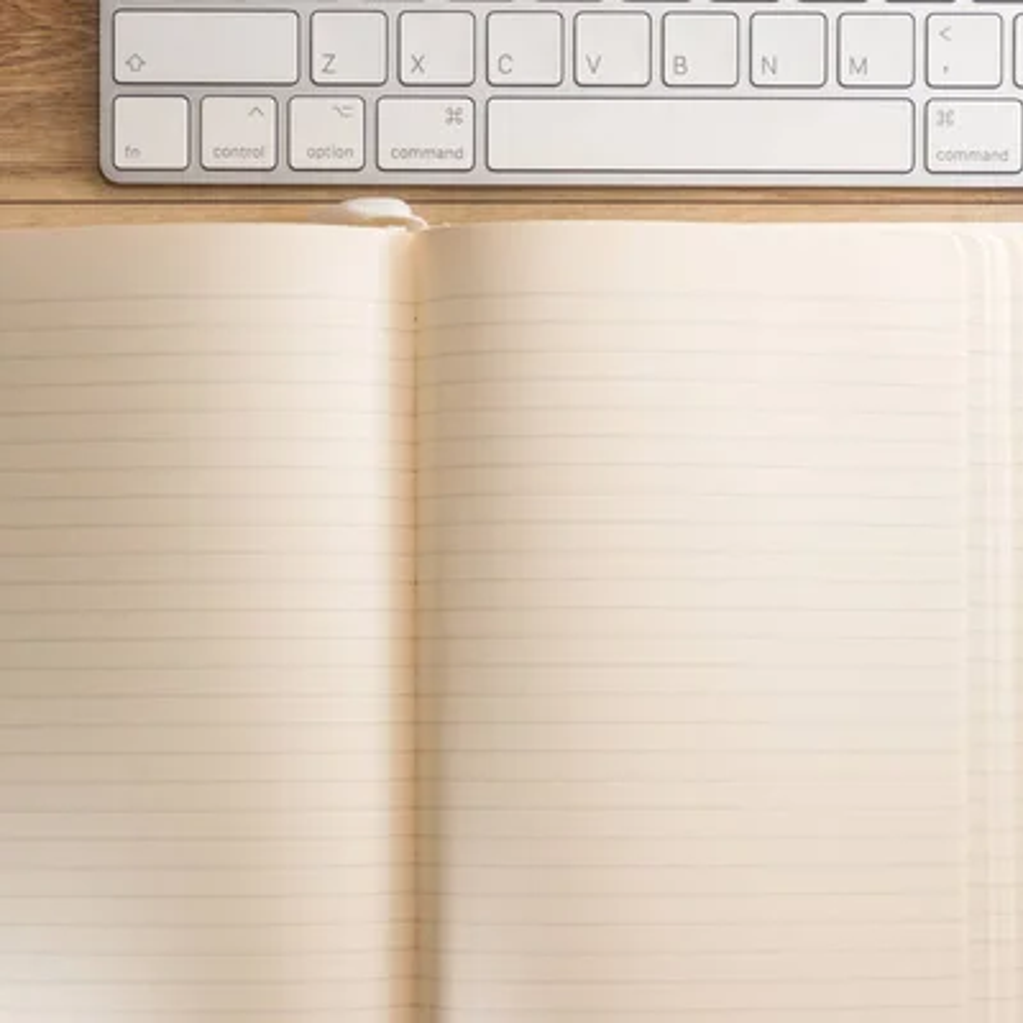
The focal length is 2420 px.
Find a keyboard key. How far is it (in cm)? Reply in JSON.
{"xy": [702, 134], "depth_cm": 52.8}
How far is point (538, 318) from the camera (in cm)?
47.9
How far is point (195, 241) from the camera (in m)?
0.48
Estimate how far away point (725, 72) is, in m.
0.53
